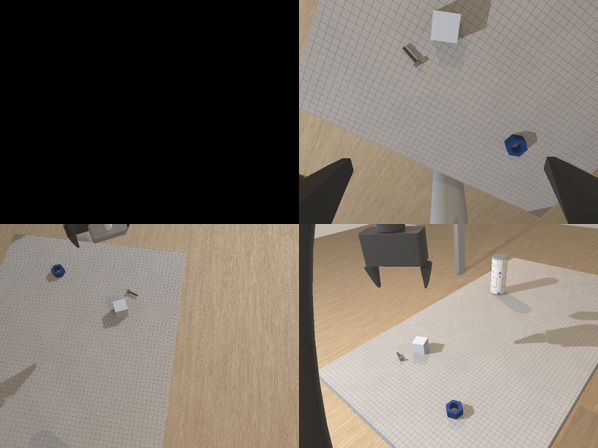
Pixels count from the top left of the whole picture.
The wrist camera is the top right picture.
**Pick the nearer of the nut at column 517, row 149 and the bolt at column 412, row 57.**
The bolt

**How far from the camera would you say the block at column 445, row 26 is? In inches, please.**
~9.3 inches

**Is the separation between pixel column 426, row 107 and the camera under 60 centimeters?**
Yes

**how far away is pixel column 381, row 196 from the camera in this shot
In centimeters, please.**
~139.5 centimeters

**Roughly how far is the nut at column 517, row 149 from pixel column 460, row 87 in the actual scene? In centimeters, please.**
~15.0 centimeters

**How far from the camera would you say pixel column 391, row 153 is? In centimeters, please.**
~124.2 centimeters

